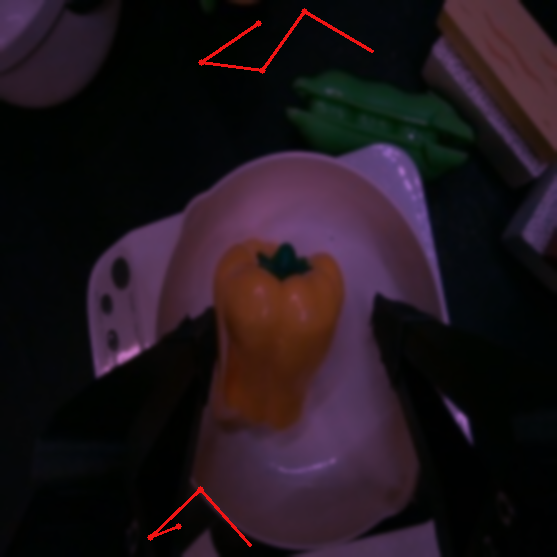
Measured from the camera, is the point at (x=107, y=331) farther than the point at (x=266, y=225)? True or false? true
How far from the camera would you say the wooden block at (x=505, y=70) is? Its depth is about 6.2 inches.
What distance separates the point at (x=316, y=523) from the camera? Somewhere near 5.3 inches.
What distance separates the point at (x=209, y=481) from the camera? Roughly 5.4 inches.
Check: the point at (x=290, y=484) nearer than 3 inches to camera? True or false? false
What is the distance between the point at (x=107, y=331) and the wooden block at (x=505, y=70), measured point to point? Straight line: 8.6 inches.
